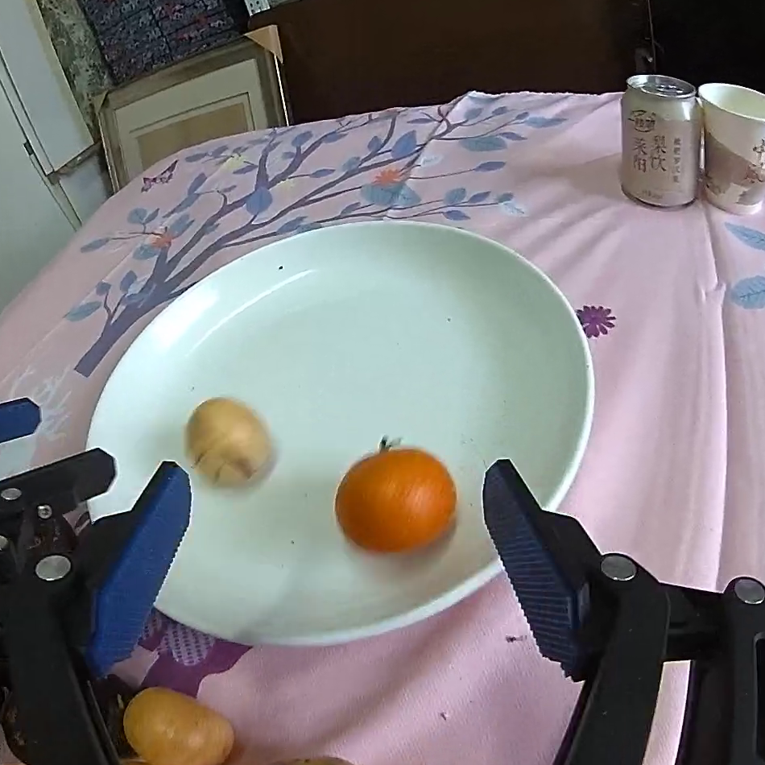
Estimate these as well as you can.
Q1. Which horizontal direction in the camera image points from the paper cup toward the large orange mandarin near (396,498): left or right?
A1. Left

Q2. If the large orange mandarin near (396,498) is pushed straight away from the paper cup, which way does the large orange mandarin near (396,498) slide in the image, right or left?
A2. Left

